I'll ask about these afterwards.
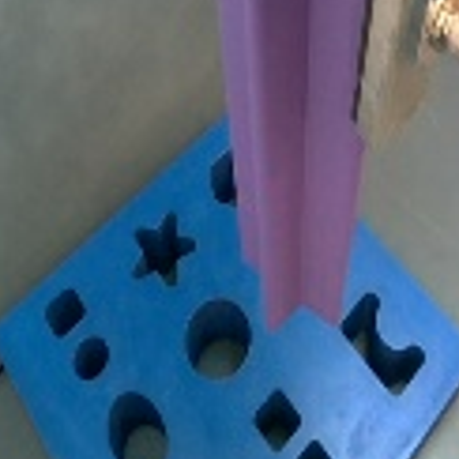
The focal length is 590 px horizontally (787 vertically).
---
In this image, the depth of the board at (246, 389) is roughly 0.380 metres.
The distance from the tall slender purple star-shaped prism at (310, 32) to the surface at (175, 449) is 0.265 metres.
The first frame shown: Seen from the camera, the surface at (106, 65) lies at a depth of 0.466 metres.
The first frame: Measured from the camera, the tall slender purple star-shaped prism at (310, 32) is 0.148 metres away.
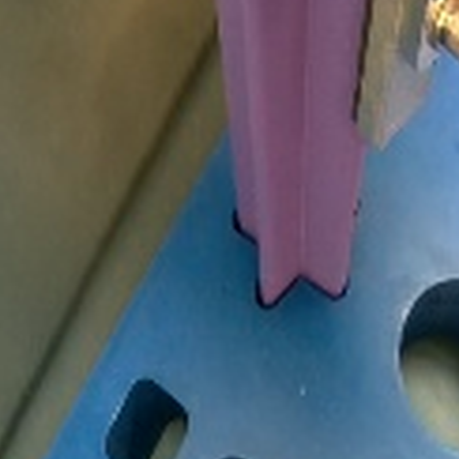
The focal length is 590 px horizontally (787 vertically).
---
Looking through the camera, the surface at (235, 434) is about 0.202 metres away.
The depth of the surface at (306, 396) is 0.202 metres.
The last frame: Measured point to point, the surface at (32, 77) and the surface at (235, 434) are 0.141 metres apart.
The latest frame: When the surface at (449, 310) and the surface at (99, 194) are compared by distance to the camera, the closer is the surface at (449, 310).
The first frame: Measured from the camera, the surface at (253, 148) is 0.174 metres away.
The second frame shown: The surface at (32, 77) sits 0.254 metres from the camera.
